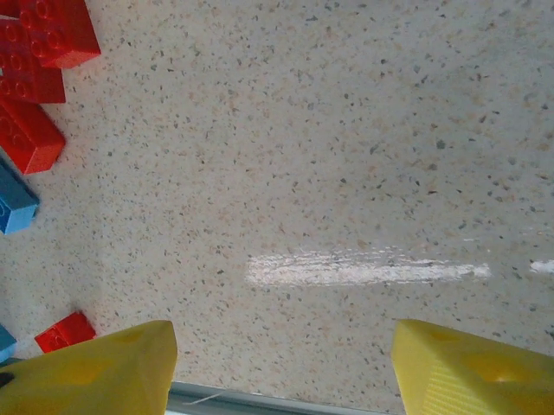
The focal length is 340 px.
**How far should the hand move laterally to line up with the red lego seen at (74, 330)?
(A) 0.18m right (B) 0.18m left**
B

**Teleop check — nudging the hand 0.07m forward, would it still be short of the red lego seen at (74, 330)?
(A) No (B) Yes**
B

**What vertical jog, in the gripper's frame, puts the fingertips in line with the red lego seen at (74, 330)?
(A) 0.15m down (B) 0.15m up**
A

